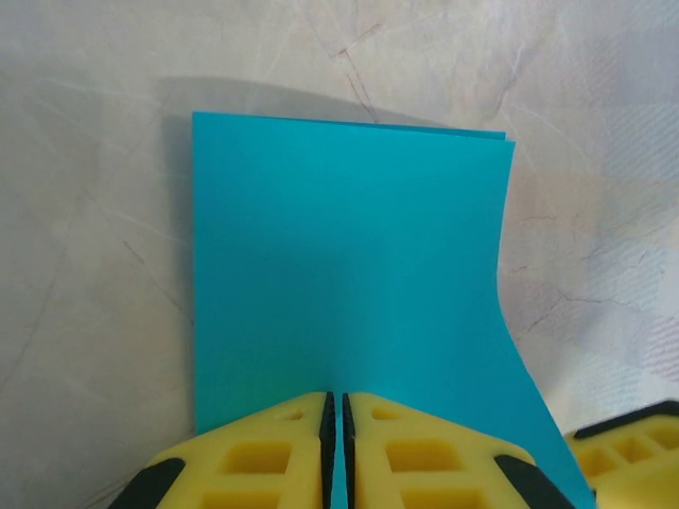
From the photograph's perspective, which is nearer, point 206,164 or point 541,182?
point 206,164

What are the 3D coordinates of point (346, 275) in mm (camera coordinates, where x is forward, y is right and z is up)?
(91, 3, -4)

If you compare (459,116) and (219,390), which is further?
(459,116)

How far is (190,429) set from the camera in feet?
0.244

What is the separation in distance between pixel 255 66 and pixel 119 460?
0.068m

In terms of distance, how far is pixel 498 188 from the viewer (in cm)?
11.8

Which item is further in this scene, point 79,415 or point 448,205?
point 448,205

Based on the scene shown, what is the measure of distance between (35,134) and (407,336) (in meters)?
0.088

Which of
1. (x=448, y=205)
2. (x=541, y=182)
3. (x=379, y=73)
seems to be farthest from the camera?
(x=541, y=182)

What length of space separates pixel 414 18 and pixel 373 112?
2.3 cm

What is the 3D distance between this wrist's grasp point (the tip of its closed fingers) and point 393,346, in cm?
2.2

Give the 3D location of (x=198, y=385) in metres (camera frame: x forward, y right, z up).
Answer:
(0.074, -0.024, -0.023)

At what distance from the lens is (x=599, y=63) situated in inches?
5.72

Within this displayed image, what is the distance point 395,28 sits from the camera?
0.085 metres

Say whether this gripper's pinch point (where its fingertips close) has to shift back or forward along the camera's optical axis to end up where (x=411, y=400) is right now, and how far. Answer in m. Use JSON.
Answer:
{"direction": "forward", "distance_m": 0.021}

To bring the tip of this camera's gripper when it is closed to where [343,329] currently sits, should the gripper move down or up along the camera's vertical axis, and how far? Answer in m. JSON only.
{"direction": "up", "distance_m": 0.019}

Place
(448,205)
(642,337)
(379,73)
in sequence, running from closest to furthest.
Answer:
(379,73), (448,205), (642,337)

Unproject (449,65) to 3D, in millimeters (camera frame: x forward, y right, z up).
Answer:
(97, 27, 45)

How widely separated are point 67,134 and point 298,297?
4.8 cm

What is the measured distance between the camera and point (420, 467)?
72mm

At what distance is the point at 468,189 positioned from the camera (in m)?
0.110

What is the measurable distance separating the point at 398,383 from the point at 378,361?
0.038 feet

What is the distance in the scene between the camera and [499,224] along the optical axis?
123 mm

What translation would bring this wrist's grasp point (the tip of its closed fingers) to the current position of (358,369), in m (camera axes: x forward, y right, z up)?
(0.006, 0.005, 0.008)

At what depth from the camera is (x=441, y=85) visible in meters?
0.097

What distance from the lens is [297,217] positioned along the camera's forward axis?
79 millimetres
